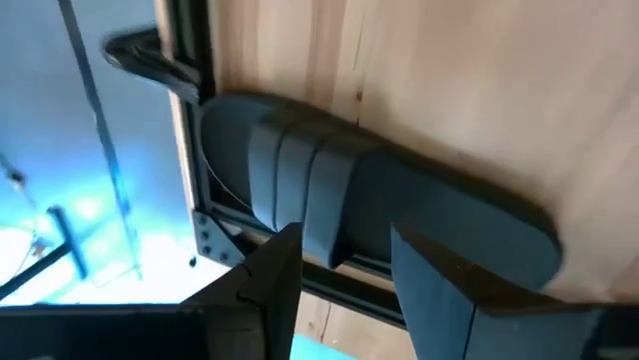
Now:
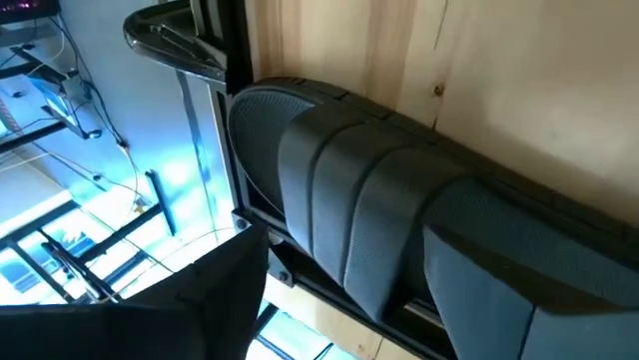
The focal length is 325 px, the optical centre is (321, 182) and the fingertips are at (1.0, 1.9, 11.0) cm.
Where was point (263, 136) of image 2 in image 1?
[230, 137]
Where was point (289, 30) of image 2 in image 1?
[248, 51]
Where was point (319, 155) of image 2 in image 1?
[281, 143]
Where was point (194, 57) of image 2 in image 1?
[169, 74]
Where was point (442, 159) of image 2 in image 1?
[364, 139]
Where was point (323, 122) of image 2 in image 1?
[282, 118]
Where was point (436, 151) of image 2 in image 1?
[360, 135]
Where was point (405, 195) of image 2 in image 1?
[343, 162]
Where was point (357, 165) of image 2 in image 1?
[309, 148]
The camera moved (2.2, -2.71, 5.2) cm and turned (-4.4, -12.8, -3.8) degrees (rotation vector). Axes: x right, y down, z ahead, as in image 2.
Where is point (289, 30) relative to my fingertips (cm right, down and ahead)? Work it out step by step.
In image 1: (248, 51)
Lens distortion: small
Without the rotation = (248, 51) rotated by (4.4, 12.8, 3.8) degrees = (330, 22)
Shift in x = 330 - 289 = 41 px
Pixels from centre = 330 - 321 = 9 px
Depth = (focal length × move right - pixels from centre × move ahead) / shift = (325 × 2.2 - 9 × 5.2) / 41 = (715 - 46.8) / 41 = 668.2 / 41 = 16.3 cm
Right of the camera = (x - centre x) × depth / focal length = (289 - 321) × 16.3 / 325 = -1.6 cm
Down from the camera = (y - centre y) × depth / focal length = (30 - 182) × 16.3 / 325 = -7.6 cm
Offset = (right, down, depth) - fingertips = (-1.6, -7.6, 16.3) - (1.0, 1.9, 11.0) = (-2.6, -9.5, 5.3) cm
Between the fingers? no
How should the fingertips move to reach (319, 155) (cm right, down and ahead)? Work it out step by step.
In image 1: (281, 143)
Lens distortion: small
Without the rotation = (281, 143) rotated by (4.4, 12.8, 3.8) degrees = (357, 117)
Shift in x = 357 - 319 = 38 px
Pixels from centre = 357 - 321 = 36 px
Depth = (focal length × move right - pixels from centre × move ahead) / shift = (325 × 2.2 - 36 × 5.2) / 38 = (715 - 187.2) / 38 = 527.8 / 38 = 13.9 cm
Right of the camera = (x - centre x) × depth / focal length = (319 - 321) × 13.9 / 325 = -0.1 cm
Down from the camera = (y - centre y) × depth / focal length = (155 - 182) × 13.9 / 325 = -1.2 cm
Offset = (right, down, depth) - fingertips = (-0.1, -1.2, 13.9) - (1.0, 1.9, 11.0) = (-1.1, -3.1, 2.9) cm
Between the fingers? no
